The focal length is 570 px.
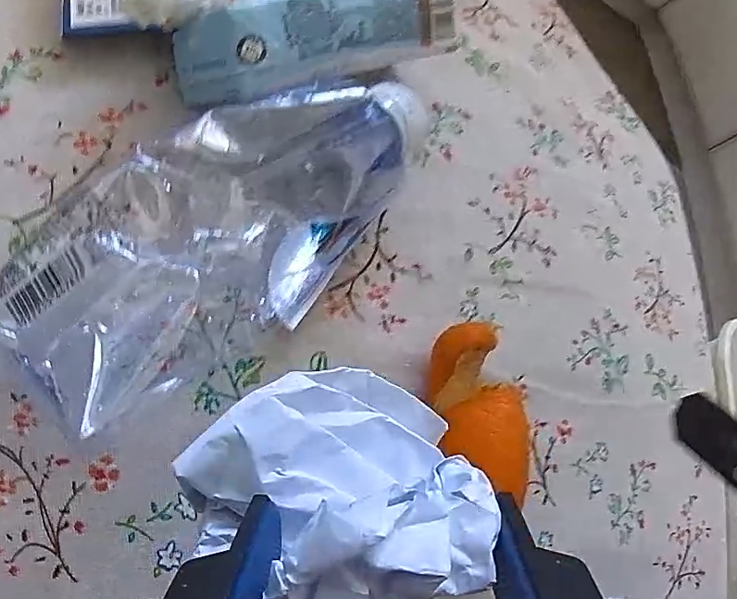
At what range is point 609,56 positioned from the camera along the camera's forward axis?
0.960 m

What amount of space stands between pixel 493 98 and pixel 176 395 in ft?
0.785

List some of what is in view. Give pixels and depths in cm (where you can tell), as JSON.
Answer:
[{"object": "crushed clear plastic bottle", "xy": [192, 239]}, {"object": "orange peel", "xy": [480, 414], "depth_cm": 21.2}, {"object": "crumpled white paper ball", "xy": [348, 496]}, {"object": "light-blue carton", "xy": [303, 38], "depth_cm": 19.5}]

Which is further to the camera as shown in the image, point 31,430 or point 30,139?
point 30,139

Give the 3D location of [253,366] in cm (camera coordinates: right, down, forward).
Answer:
(-4.1, 2.3, 20.1)

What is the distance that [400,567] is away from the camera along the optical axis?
84mm

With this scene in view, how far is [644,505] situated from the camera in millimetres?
272

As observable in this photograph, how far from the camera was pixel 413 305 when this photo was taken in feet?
0.789

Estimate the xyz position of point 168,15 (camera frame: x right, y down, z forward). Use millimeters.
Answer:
(-72, -105, 181)

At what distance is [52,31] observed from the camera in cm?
20.2

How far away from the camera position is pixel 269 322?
204 millimetres

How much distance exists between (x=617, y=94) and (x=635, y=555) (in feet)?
1.127

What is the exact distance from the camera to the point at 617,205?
33.8 cm

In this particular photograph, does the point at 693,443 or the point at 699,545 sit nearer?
the point at 693,443

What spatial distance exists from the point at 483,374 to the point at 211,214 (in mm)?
134

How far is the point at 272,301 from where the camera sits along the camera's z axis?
0.650 ft

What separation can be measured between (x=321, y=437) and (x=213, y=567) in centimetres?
4.4

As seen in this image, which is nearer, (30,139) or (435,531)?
(435,531)
